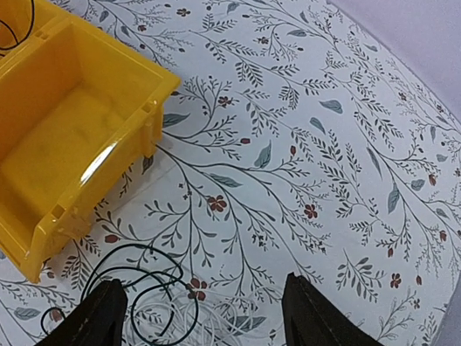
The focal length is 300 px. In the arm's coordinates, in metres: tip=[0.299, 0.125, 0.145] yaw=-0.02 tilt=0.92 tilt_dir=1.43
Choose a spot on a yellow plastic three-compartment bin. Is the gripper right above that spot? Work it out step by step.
Yellow plastic three-compartment bin: at (41, 134)
Where the gripper would land: (175, 287)
Error right in the image ≈ -0.128 m
Error up in the image ≈ 0.128 m
Image right, in the arm's axes = (cos(yaw), sin(yaw)) = (cos(-0.02), sin(-0.02)) = (1.000, -0.020)
Image up, in the arm's axes = (-sin(yaw), cos(yaw)) = (0.020, 1.000)
Move = error right · image right + error up · image up = -0.128 · (1.000, -0.020) + 0.128 · (0.020, 1.000) = (-0.125, 0.131) m
Target = tip + move = (0.299, 0.125) + (-0.125, 0.131) = (0.174, 0.256) m
Distance to move = √((-0.125)² + 0.131²) = 0.181 m
Lined up (within 0.02 m)? 0.181 ≥ 0.02, so no
